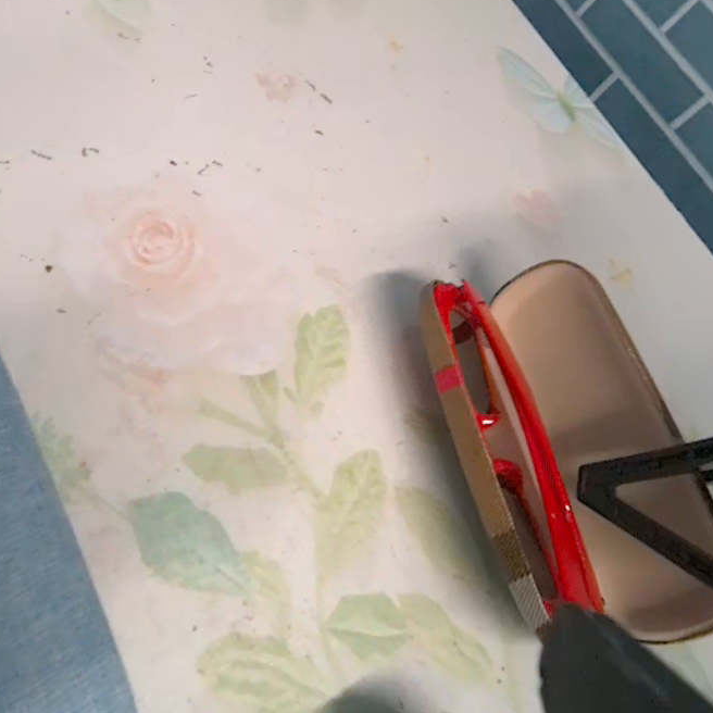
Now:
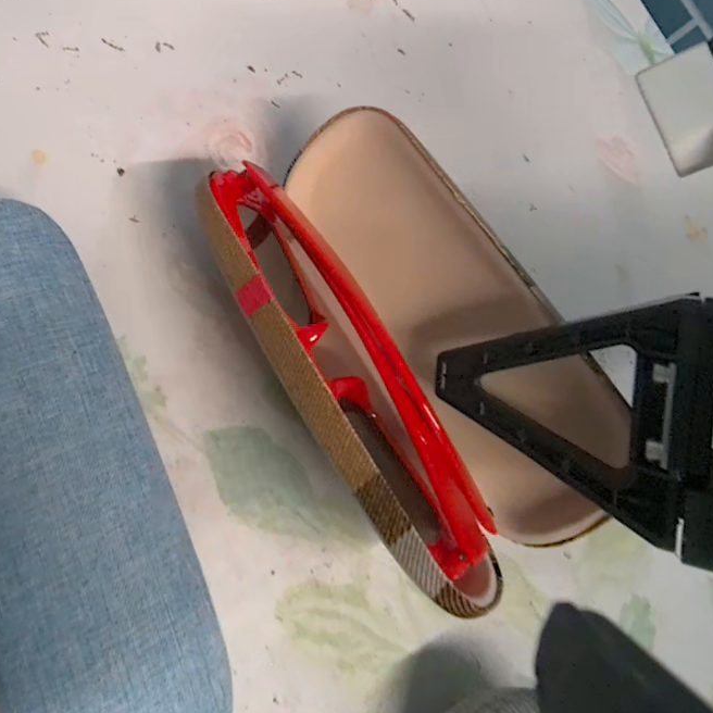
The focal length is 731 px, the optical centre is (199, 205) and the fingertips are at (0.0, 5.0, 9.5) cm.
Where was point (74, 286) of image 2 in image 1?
out of view
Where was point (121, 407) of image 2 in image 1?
[32, 482]
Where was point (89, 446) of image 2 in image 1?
[0, 519]
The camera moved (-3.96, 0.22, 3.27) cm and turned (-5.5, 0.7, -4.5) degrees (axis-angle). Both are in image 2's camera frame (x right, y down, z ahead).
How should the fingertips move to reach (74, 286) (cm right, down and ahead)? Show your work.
Match in image 1: out of view, so can't triangulate
Depth by eye ≈ 22.4 cm
Right of the camera ≈ -3.8 cm
Down from the camera ≈ 2.3 cm
Offset = (right, down, depth) − fingertips = (-3.8, 2.3, 22.4) − (0.0, 5.0, 9.5) = (-3.8, -2.7, 12.9) cm
Between the fingers? no
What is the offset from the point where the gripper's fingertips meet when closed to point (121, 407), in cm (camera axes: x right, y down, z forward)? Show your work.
Match in image 1: (32, 482)
Lens distortion: small
Corrected for the turn = (32, 482) rotated by (5.5, -0.7, 4.5) degrees = (10, 391)
Parallax in x = 10 − 121 = -111 px
Pixels from centre = 10 − 199 = -189 px
Depth = (focal length × move right − pixels from centre × move ahead) ÷ parallax = (731 × (-3.96) − (-189) × 3.27) ÷ (-111) = (-2894.76 − (-618.03)) ÷ (-111) = -2276.73 ÷ (-111) = 20.5 cm
Right of the camera ≈ -2.2 cm
Down from the camera ≈ 5.3 cm
Offset = (right, down, depth) − fingertips = (-2.2, 5.3, 20.5) − (0.0, 5.0, 9.5) = (-2.2, 0.3, 11.0) cm
Between the fingers? no
